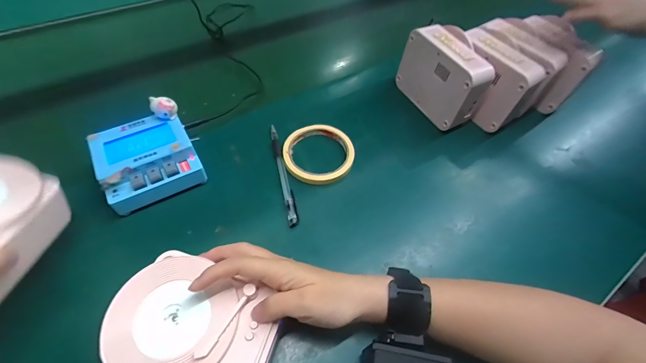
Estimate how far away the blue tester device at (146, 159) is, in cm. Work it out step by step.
Opposite edges: (97, 179), (191, 140)
Real size across the line of sight ~ 12.1 cm
Apparent size = sqrt((191 - 97)**2 + (179 - 140)**2) = 102 px
Focal length ~ 310 px
Depth = focal length * real size / apparent size = 310 * 12.1 / 102 = 36.8 cm
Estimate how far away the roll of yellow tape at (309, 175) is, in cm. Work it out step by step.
Opposite edges: (282, 154), (354, 154)
Real size across the line of sight ~ 9.6 cm
Apparent size = 354 - 282 = 72 px
Depth = focal length * real size / apparent size = 310 * 9.6 / 72 = 41.3 cm
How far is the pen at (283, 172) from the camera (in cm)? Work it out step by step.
Opposite edges: (273, 125), (294, 226)
Real size across the line of sight ~ 13.0 cm
Apparent size = sqrt((294 - 273)**2 + (226 - 125)**2) = 103 px
Depth = focal length * real size / apparent size = 310 * 13.0 / 103 = 39.1 cm
